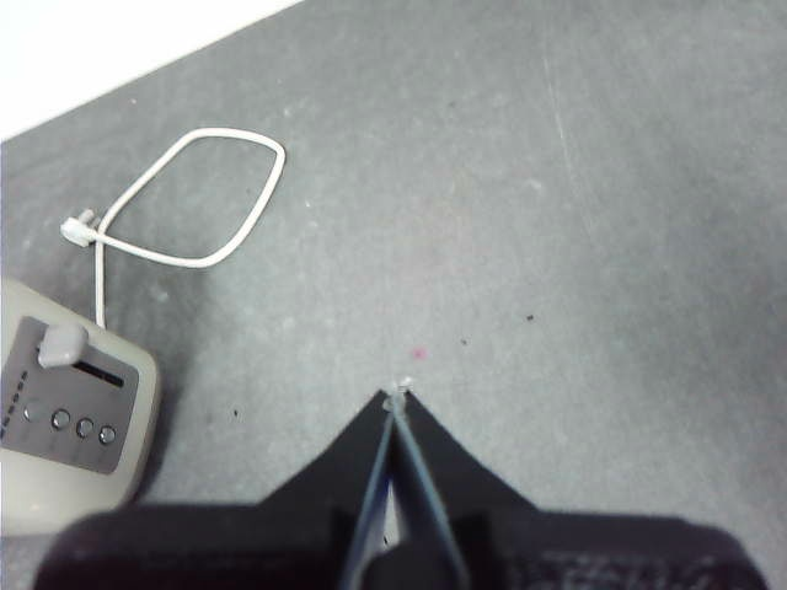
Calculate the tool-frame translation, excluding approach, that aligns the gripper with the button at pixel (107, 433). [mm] 209 mm to the left, 164 mm down
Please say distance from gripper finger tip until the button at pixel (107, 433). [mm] Roughly 344 mm
